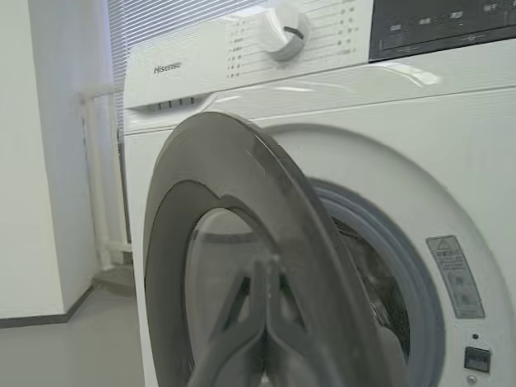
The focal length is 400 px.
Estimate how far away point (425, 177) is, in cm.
34.3
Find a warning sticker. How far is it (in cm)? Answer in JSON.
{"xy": [443, 246], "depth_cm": 34.5}
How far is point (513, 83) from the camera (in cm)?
29.7
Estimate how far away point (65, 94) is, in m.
1.720
